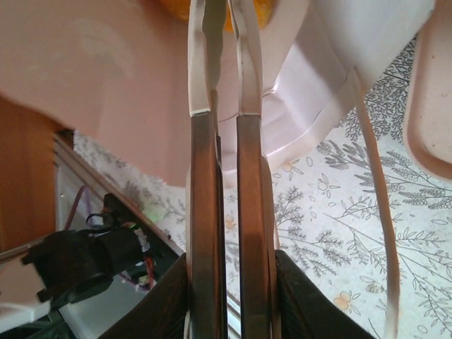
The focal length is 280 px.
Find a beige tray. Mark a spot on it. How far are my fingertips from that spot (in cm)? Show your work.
Where the fingertips would meet: at (232, 264), depth ≈ 9.6 cm
Beige tray: at (427, 127), depth ≈ 18.2 cm
Forward = object depth − fingertip depth = 18.2 − 9.6 = 8.6 cm
Right of the fingertips ≈ 13.2 cm
Down from the fingertips ≈ -6.2 cm
Distance = √(forward² + right² + down²) = √(8.6² + 13.2² + (-6.2)²) = 16.9 cm
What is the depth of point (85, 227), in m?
0.571
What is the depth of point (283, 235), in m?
0.277
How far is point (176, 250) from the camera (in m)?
0.393
